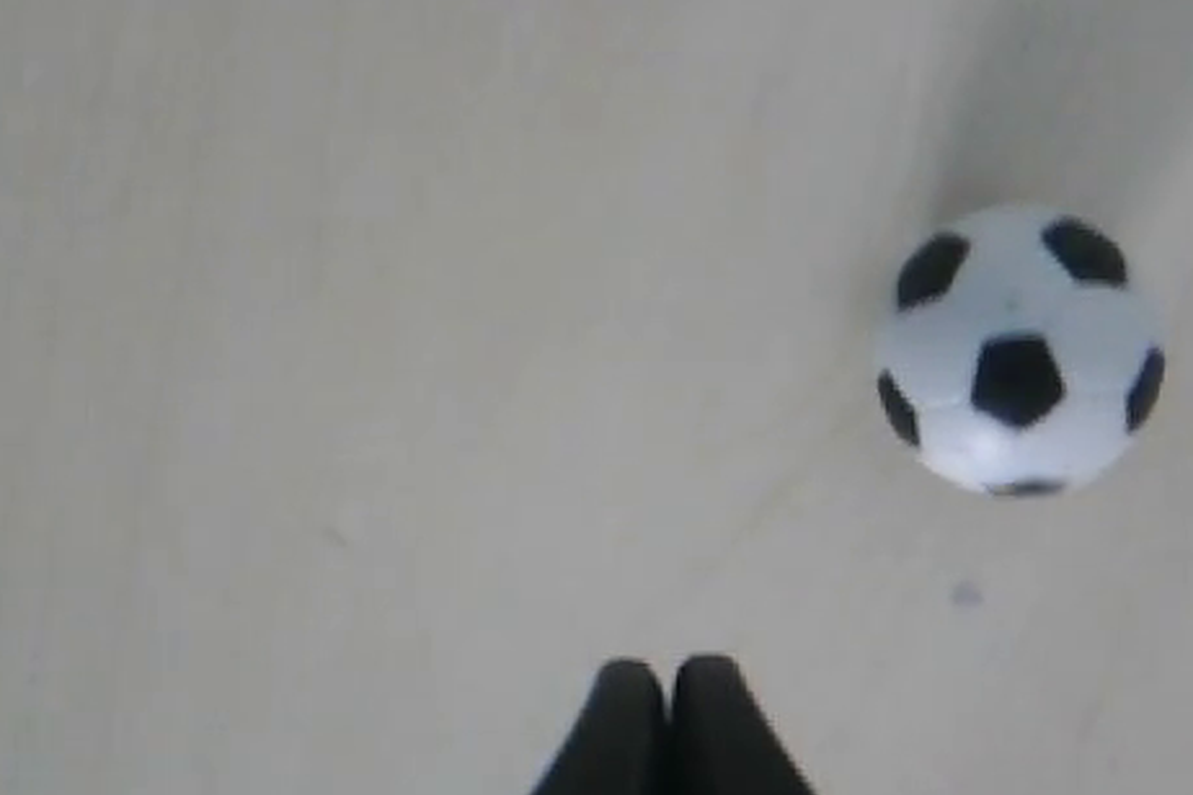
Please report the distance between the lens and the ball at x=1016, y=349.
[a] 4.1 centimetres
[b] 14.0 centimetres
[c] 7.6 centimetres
[b] 14.0 centimetres
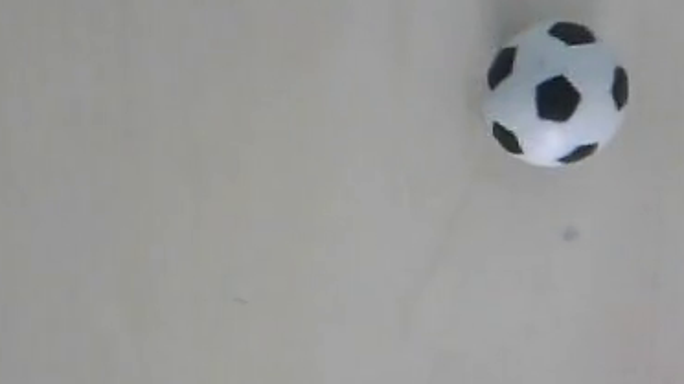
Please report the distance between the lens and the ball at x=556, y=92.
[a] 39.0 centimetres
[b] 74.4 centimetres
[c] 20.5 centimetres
[c] 20.5 centimetres
